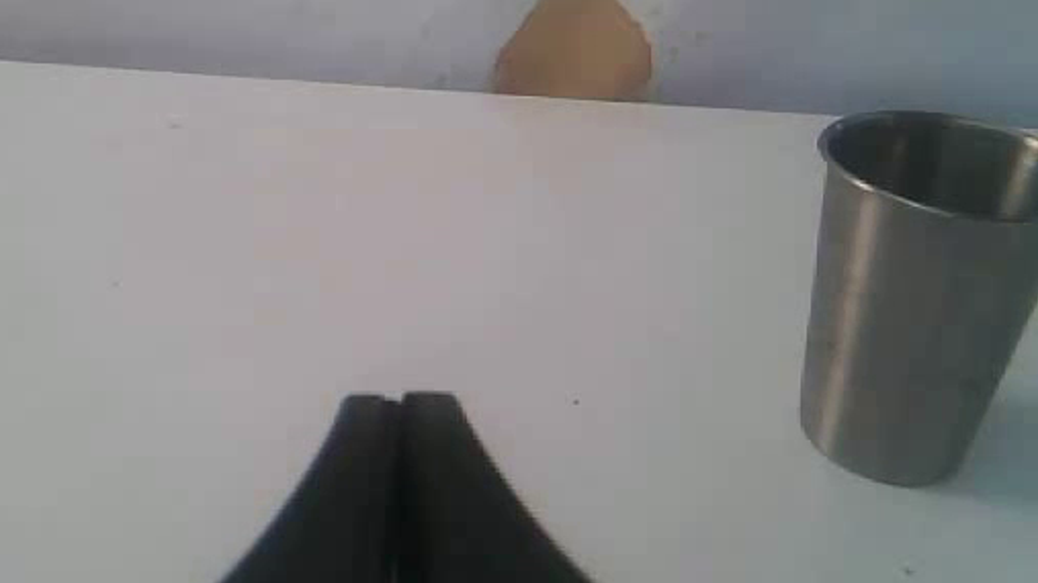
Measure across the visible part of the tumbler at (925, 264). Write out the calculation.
Actual size ≈ 13.4 cm
Opposite edges: (909, 485), (936, 114)
Size in pixels = √((936 - 909)² + (485 - 114)²) = 372 px
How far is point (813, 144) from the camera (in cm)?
65.4
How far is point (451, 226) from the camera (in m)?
0.535
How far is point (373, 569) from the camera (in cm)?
7.9
